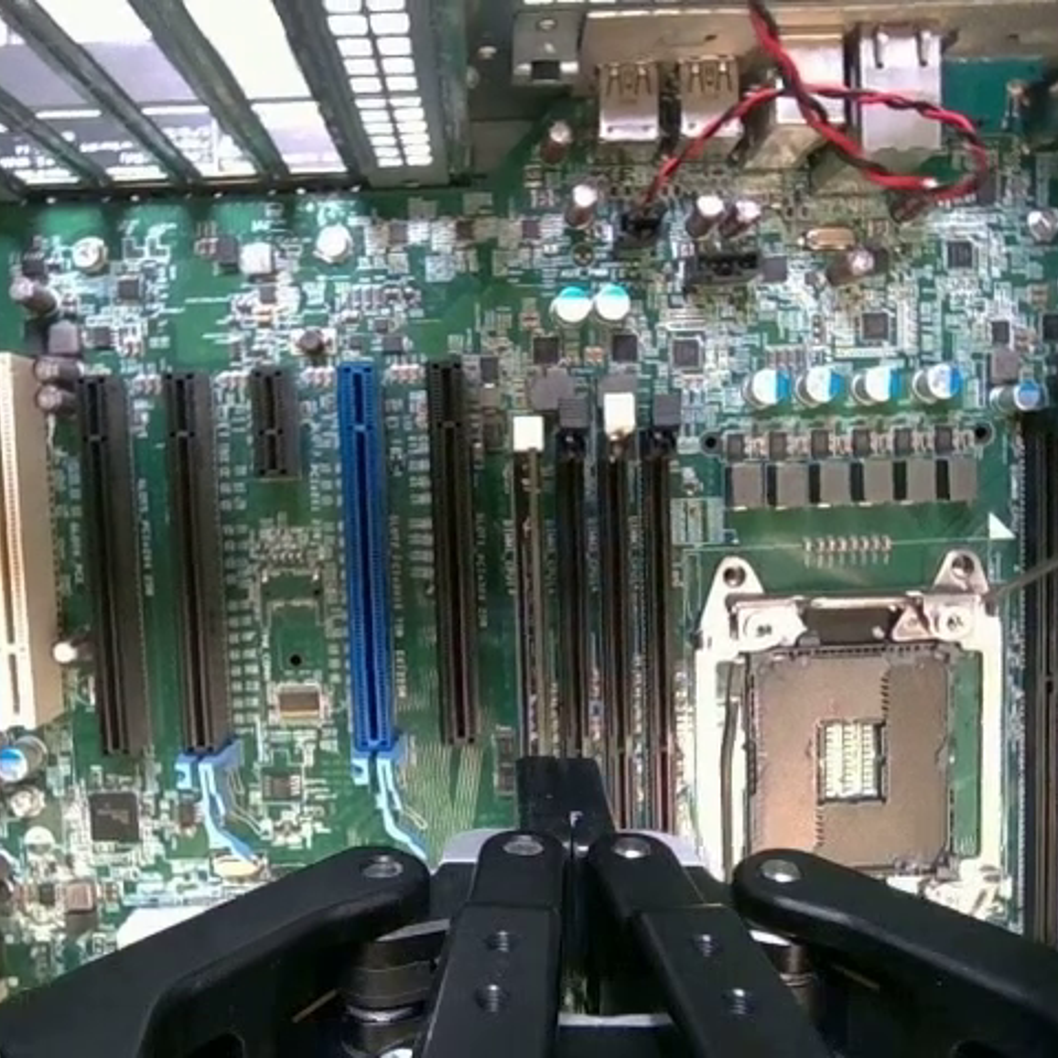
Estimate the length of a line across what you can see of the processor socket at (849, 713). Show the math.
Physical size ≈ 7.9 cm
Edge pixels: (688, 717), (1003, 711)
Apparent size = √((1003 − 688)² + (717 − 711)²) = 315 px
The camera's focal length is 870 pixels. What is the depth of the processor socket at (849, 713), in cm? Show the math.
Depth = focal length × physical size / apparent size = 870 × 7.9 / 315 = 21.8 cm
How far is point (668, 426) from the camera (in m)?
0.190
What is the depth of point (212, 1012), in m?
0.083
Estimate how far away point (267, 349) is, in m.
0.208
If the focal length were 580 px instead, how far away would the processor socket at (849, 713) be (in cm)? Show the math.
Depth = focal length × physical size / apparent size = 580 × 7.9 / 315 = 14.5 cm
